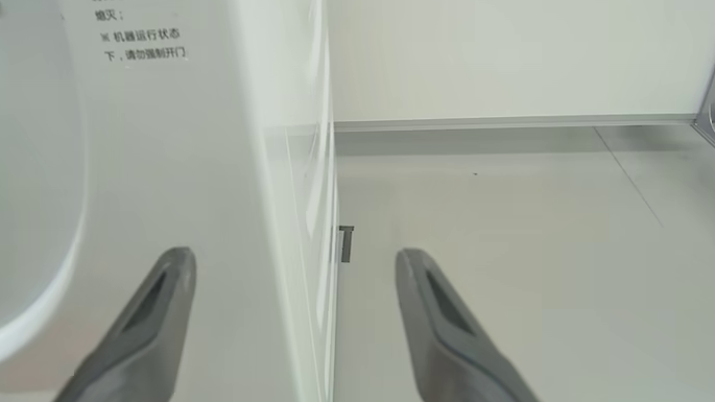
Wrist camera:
What distance separates the spot at pixel x=472, y=107 from the spot at pixel x=495, y=297? (Unit: centimetres) Digits only.

33.8

Nearer to camera: the spot at pixel x=472, y=107, or the spot at pixel x=22, y=87?

spot at pixel x=22, y=87

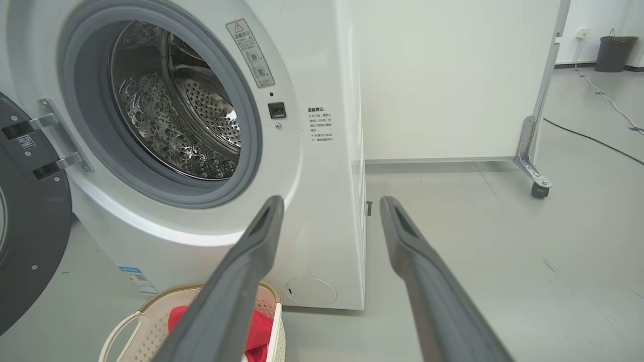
What distance separates the spot at pixel x=184, y=243 from the spot at pixel x=83, y=88? (Unit: centimetres) Digits only.

29.9

Nearer to camera: the spot at pixel x=539, y=50, or the spot at pixel x=438, y=303?

spot at pixel x=438, y=303

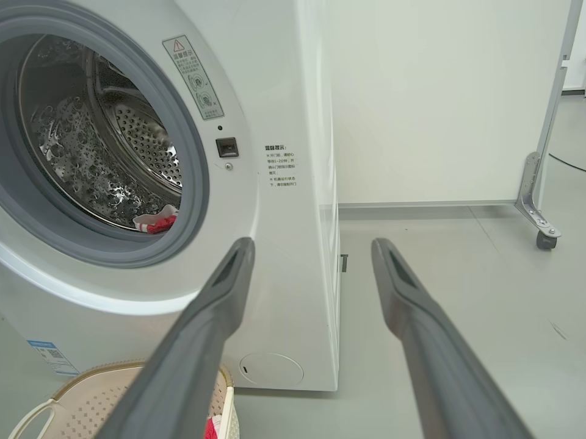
What distance separates the spot at pixel x=83, y=176 from the spot at pixel x=285, y=22? (Unit: centimetres) Digits only.

44.3

Nearer to camera: the spot at pixel x=575, y=264, or the spot at pixel x=236, y=220?

spot at pixel x=236, y=220

